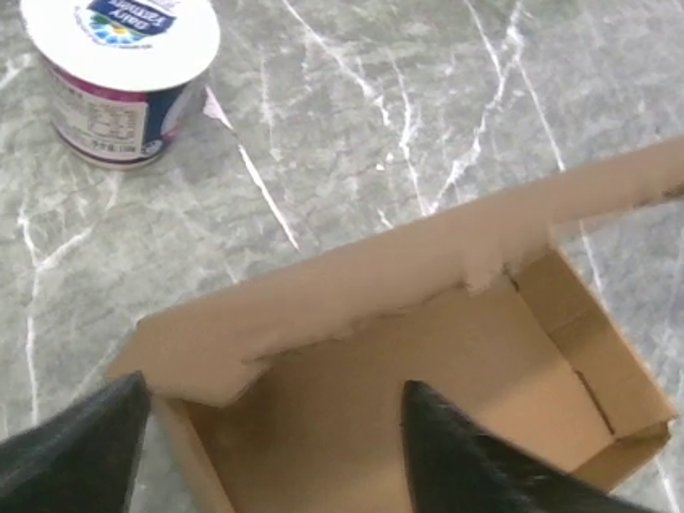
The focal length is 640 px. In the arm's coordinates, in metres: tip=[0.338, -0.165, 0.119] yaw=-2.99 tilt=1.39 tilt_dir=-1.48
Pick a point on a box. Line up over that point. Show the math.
Box: pixel (287, 455)
Going straight down, the gripper lands at: (211, 475)
Gap right in the image ≈ 0.034 m
Gap up in the image ≈ 0.017 m
Image right, in the arm's axes = (cos(yaw), sin(yaw)) = (cos(-2.99), sin(-2.99)) = (-0.989, -0.151)
Image up, in the arm's axes = (-sin(yaw), cos(yaw)) = (0.151, -0.989)
Move = gap right * image right + gap up * image up = 0.034 * (-0.989, -0.151) + 0.017 * (0.151, -0.989) = (-0.031, -0.022) m
New position = tip + move = (0.338, -0.165) + (-0.031, -0.022) = (0.307, -0.187) m
Length of the move = sqrt((-0.031)^2 + (-0.022)^2) = 0.038 m
Already lined up (within 0.02 m)? 0.038 >= 0.02, so no
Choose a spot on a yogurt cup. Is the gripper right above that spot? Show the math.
Yogurt cup: pixel (125, 34)
Going straight down, the gripper lands at: (211, 475)
Gap right in the image ≈ -0.053 m
Gap up in the image ≈ 0.151 m
Image right, in the arm's axes = (cos(yaw), sin(yaw)) = (cos(-2.99), sin(-2.99)) = (-0.989, -0.151)
Image up, in the arm's axes = (-sin(yaw), cos(yaw)) = (0.151, -0.989)
Move = gap right * image right + gap up * image up = -0.053 * (-0.989, -0.151) + 0.151 * (0.151, -0.989) = (0.075, -0.141) m
New position = tip + move = (0.338, -0.165) + (0.075, -0.141) = (0.413, -0.306) m
Length of the move = sqrt(0.075^2 + (-0.141)^2) = 0.160 m
Lined up (within 0.02 m)? 0.160 >= 0.02, so no
